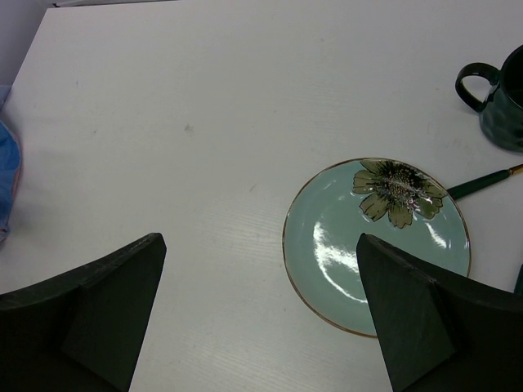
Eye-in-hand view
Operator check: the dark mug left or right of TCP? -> right
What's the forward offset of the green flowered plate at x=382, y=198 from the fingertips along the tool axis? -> about 16 cm
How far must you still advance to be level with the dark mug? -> about 19 cm
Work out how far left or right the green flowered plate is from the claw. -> 14 cm right
